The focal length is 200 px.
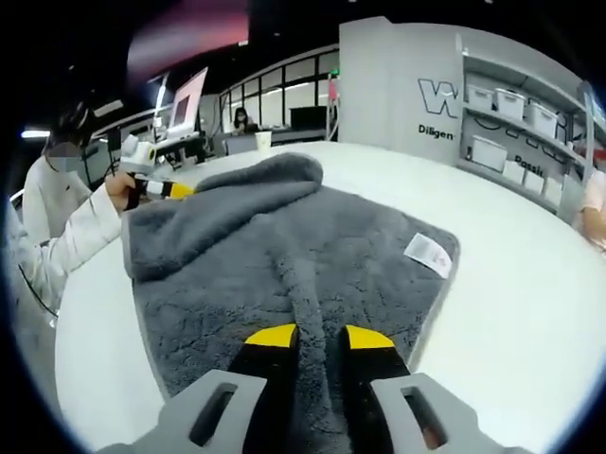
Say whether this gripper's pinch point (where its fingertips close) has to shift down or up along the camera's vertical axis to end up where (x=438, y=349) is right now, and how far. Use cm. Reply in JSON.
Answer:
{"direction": "down", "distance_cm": 2.2}

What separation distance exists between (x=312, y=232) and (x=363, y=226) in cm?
5.6

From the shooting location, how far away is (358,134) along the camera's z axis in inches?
97.18

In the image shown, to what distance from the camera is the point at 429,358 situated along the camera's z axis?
0.315 feet

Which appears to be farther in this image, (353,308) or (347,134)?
(347,134)

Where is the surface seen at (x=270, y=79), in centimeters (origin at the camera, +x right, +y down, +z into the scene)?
(-107.6, -384.1, 375.9)

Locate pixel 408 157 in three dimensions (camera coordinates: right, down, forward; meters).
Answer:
(0.409, -0.339, 0.755)

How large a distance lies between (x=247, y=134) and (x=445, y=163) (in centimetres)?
261.0

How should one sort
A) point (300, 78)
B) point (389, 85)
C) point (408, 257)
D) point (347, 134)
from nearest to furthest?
1. point (408, 257)
2. point (389, 85)
3. point (347, 134)
4. point (300, 78)

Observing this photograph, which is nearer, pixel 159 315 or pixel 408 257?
pixel 159 315

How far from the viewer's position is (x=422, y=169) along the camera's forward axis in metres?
0.557

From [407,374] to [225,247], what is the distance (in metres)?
0.189

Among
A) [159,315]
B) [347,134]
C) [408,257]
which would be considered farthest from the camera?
[347,134]

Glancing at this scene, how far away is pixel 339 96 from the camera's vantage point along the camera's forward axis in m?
2.323

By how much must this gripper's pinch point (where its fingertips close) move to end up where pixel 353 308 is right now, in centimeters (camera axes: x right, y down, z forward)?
(1.7, -0.4, 0.5)

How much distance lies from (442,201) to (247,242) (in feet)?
1.137

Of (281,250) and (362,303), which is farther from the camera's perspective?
(281,250)

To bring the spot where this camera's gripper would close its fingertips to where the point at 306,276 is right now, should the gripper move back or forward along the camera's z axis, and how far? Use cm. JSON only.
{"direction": "forward", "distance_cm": 3.1}

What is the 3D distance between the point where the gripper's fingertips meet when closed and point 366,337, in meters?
0.038

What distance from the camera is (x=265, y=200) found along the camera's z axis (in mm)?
248

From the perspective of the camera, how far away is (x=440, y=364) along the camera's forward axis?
9.1 cm

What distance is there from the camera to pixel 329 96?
88.42 inches

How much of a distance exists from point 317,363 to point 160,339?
112 millimetres

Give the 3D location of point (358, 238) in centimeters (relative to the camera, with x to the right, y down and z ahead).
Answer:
(4.4, 0.3, 19.8)

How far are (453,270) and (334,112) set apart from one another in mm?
2781

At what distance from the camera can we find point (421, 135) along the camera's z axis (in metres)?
2.010

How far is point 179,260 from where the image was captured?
166 mm
